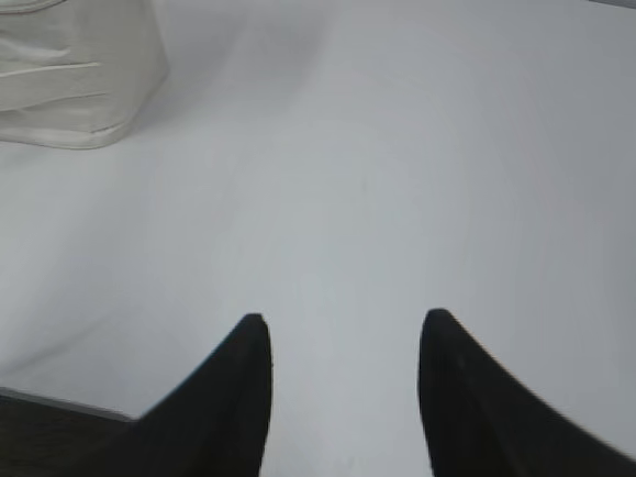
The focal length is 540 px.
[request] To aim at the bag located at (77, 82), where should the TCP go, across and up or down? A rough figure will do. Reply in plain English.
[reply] To point right at the bag located at (77, 82), I need to shift 177 millimetres to the left and 21 millimetres up.
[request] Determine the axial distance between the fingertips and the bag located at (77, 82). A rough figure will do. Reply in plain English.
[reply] To be level with the bag located at (77, 82), the gripper must still advance 283 millimetres.
